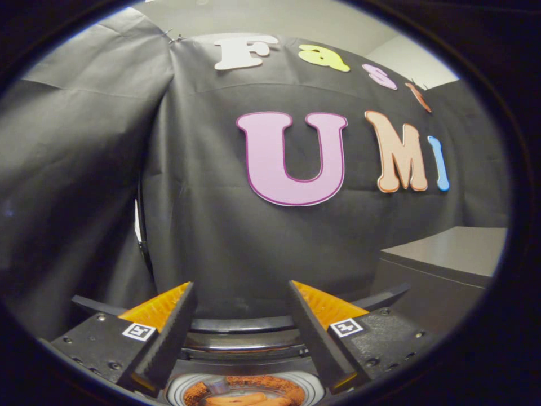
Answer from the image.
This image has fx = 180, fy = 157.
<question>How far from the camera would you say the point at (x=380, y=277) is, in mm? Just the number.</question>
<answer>233</answer>
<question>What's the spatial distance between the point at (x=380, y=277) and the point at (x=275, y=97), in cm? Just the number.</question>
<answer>55.9</answer>
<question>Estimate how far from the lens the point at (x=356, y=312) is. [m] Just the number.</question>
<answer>0.082</answer>
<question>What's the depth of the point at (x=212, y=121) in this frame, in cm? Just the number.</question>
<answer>46.2</answer>
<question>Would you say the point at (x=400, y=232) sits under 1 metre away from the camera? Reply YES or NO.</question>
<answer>YES.</answer>
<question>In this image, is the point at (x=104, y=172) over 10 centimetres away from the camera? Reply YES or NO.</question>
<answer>YES.</answer>
